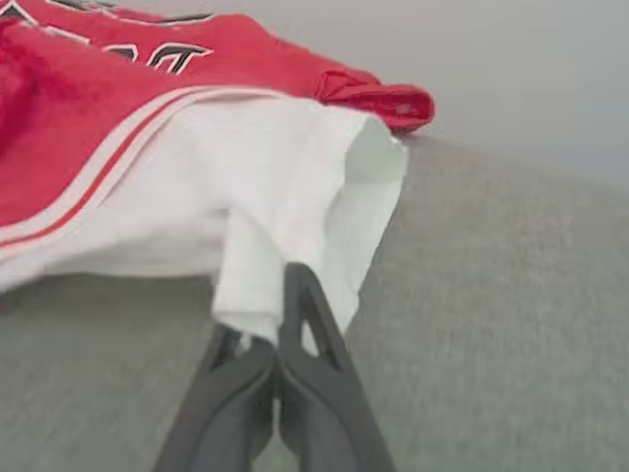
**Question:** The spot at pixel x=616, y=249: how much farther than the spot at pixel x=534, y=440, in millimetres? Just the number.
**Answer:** 62

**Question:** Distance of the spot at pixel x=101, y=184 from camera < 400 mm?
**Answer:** Yes.

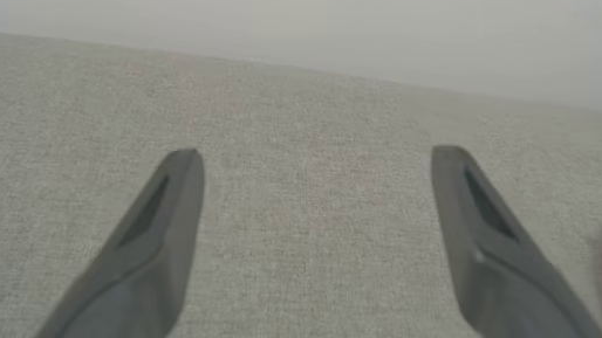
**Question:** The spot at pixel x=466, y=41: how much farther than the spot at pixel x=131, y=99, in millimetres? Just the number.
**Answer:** 257

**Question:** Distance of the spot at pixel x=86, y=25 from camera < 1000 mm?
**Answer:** Yes.

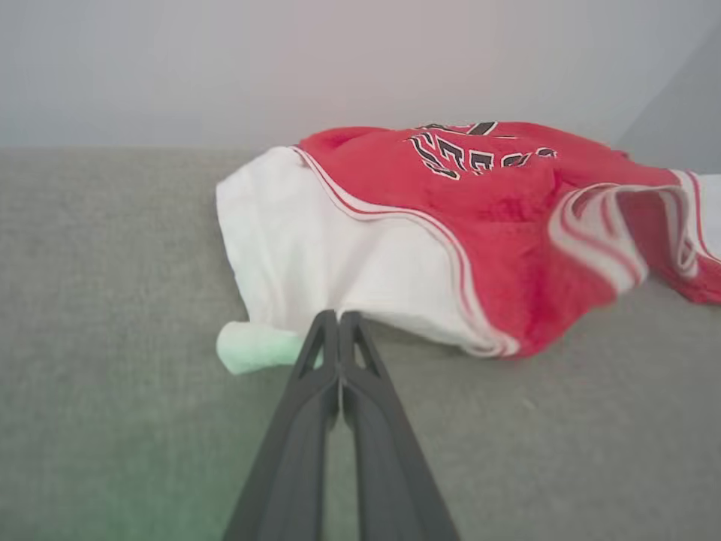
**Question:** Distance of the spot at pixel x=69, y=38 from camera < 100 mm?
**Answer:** No.

